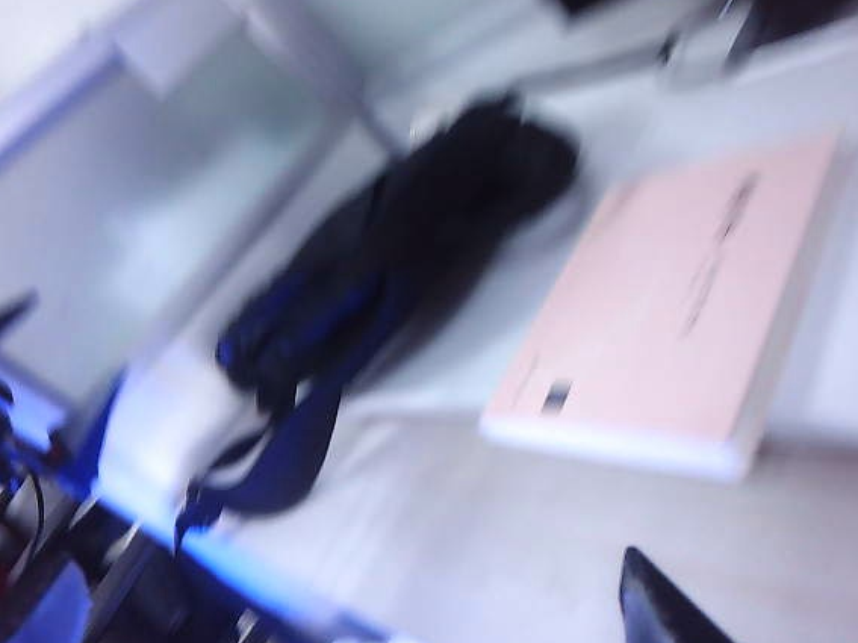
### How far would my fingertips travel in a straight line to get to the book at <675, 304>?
322 millimetres

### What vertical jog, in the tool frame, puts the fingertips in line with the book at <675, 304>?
down by 121 millimetres

